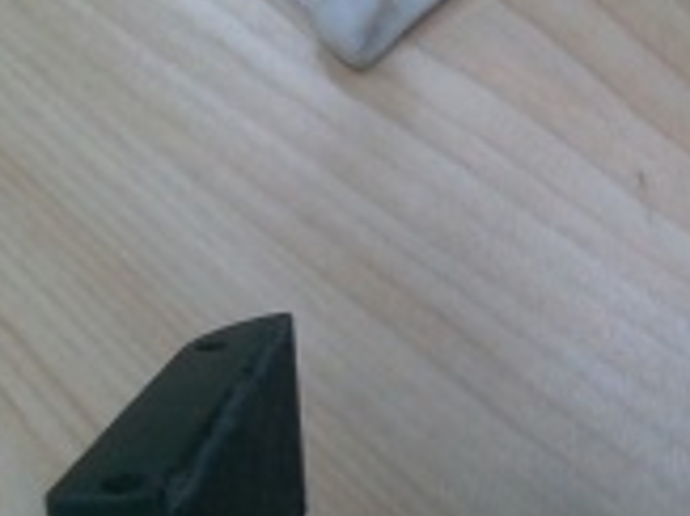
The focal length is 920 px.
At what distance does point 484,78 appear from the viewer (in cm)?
15.9

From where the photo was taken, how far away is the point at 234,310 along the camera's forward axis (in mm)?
142

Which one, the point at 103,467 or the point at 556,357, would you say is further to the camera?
the point at 556,357

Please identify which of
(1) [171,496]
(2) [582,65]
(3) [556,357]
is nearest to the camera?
(1) [171,496]

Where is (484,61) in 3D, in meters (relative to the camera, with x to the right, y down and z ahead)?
(0.025, -0.034, 0.161)

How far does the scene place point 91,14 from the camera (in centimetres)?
16.4

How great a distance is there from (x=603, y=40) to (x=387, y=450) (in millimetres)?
84

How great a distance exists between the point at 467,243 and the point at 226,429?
76 mm

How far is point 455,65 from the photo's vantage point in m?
0.16

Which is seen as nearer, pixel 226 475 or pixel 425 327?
pixel 226 475

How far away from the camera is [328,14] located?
0.15 meters

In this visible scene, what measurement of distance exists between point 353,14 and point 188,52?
0.03 metres

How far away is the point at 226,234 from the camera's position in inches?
5.79

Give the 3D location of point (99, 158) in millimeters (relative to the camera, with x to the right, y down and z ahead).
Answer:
(-37, -15, 153)

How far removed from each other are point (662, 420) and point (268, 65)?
87mm

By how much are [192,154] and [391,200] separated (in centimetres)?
3.2

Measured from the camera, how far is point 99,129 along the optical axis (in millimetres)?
155

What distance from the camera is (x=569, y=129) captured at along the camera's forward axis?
0.508 feet

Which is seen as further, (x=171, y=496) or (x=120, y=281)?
(x=120, y=281)

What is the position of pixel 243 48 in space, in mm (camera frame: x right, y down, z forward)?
(-16, -35, 162)

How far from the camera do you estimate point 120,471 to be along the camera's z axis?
0.230 ft

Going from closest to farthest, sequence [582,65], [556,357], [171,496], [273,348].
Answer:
1. [171,496]
2. [273,348]
3. [556,357]
4. [582,65]

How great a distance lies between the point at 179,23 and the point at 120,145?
0.03 m
